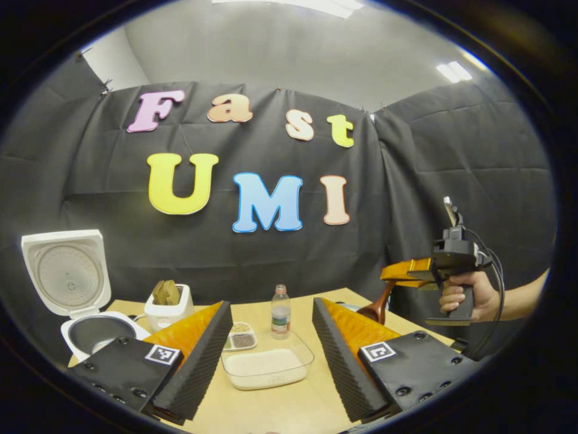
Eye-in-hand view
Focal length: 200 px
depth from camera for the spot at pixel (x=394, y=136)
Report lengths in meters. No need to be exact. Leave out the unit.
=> 0.98
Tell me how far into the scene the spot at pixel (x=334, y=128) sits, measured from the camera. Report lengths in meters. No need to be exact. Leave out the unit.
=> 1.15
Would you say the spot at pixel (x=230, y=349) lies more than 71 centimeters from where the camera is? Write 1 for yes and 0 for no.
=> 0
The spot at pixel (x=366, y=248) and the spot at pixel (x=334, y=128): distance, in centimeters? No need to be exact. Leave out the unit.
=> 92
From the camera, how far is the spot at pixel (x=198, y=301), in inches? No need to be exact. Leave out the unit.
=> 33
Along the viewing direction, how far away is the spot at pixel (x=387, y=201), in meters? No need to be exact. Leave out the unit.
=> 1.09
